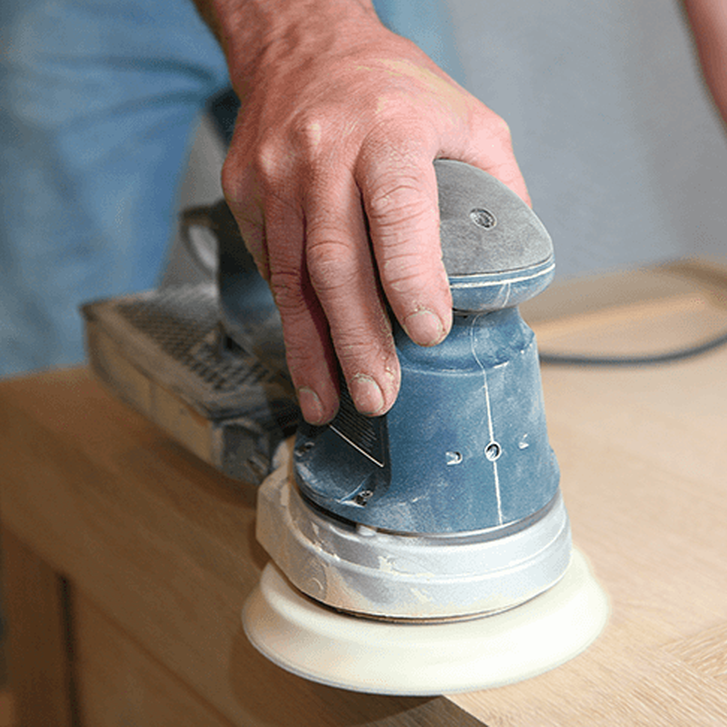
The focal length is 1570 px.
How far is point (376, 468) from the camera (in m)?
0.67
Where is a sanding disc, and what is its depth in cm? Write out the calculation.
Pixel: (424, 642)
Edge pixels: (253, 642), (600, 630)
Apparent size = sqrt((600 - 253)^2 + (642 - 630)^2) = 347 px
Real size: about 14.4 cm
Depth = focal length * real size / apparent size = 1570 * 14.4 / 347 = 65.2 cm
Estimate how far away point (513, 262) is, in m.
0.64
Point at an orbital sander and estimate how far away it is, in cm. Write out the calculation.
Pixel: (398, 483)
Edge pixels: (196, 210), (537, 672)
Apparent size = sqrt((537 - 196)^2 + (672 - 210)^2) = 574 px
Real size: about 24.1 cm
Depth = focal length * real size / apparent size = 1570 * 24.1 / 574 = 65.9 cm
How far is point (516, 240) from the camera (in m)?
0.65
